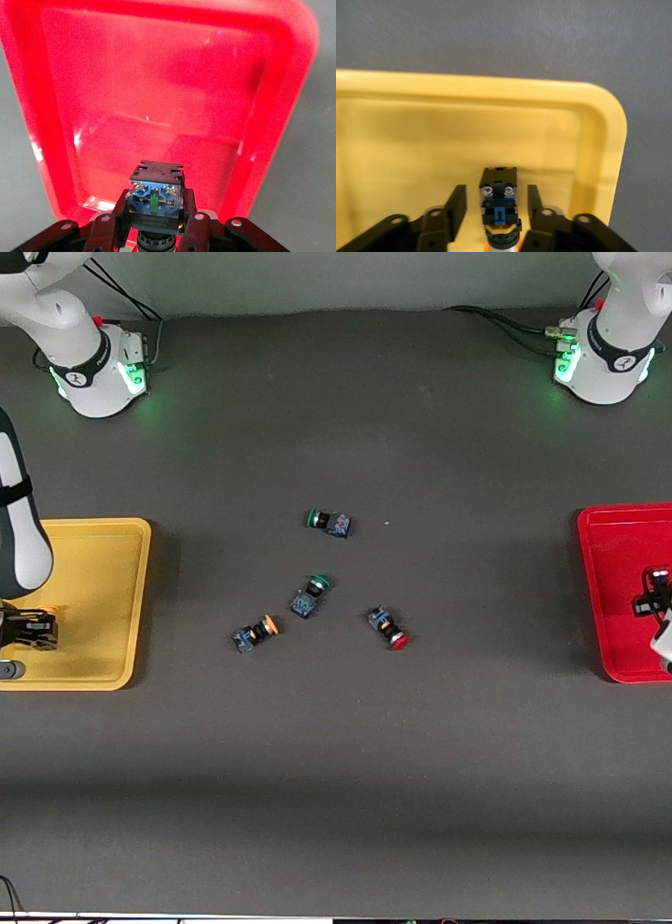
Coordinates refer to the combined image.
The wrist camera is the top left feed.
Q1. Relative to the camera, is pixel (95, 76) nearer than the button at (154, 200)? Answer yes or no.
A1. No

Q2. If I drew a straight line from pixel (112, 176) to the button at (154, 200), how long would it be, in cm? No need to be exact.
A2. 18 cm

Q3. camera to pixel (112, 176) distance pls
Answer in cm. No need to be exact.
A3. 30 cm

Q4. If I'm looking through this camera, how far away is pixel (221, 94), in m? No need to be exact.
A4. 0.20 m

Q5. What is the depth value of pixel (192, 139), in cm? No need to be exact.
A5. 24 cm

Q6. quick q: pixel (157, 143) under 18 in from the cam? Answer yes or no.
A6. Yes

